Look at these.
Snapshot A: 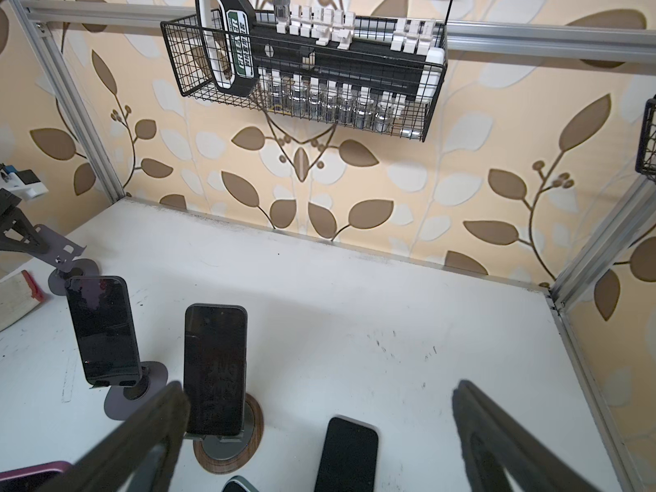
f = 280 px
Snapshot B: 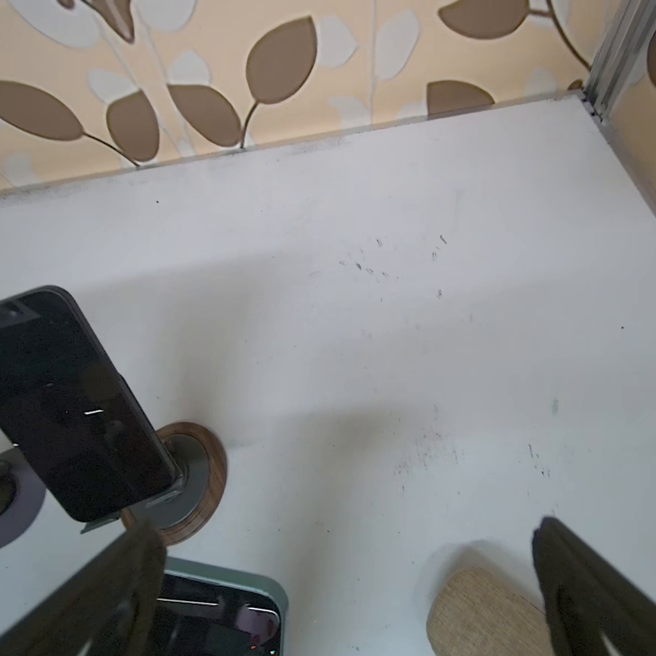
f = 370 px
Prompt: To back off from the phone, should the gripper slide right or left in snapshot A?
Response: Right.

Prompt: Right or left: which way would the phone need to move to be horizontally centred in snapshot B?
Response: Right.

